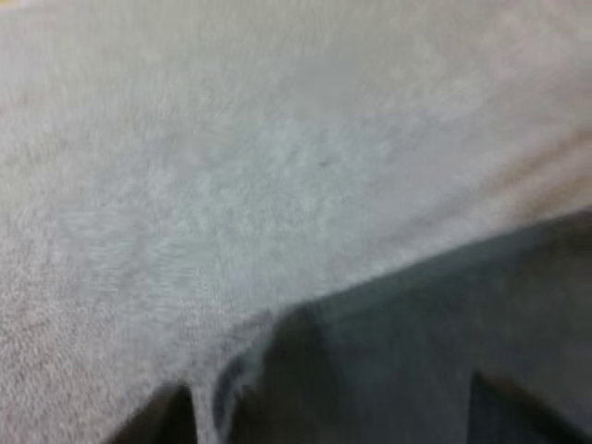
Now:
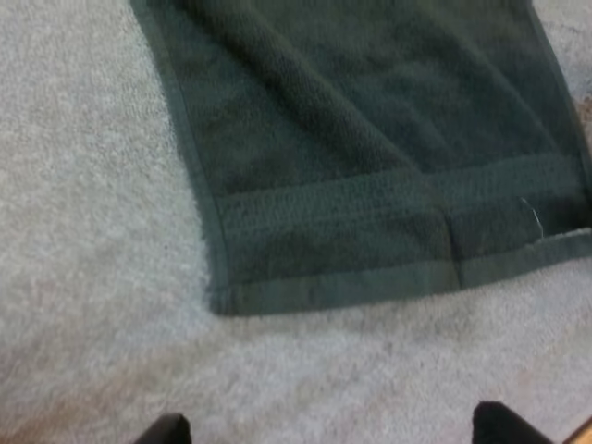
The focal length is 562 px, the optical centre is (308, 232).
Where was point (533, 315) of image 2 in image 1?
out of view
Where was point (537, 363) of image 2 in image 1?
out of view
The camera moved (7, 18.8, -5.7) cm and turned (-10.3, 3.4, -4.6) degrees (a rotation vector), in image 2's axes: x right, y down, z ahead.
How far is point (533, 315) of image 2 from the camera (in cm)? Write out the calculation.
Same point in image 1: out of view, so can't triangulate
Depth by eye ≈ 30.0 cm
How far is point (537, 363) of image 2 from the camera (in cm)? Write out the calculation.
Same point in image 1: out of view, so can't triangulate
Depth by eye ≈ 29.2 cm
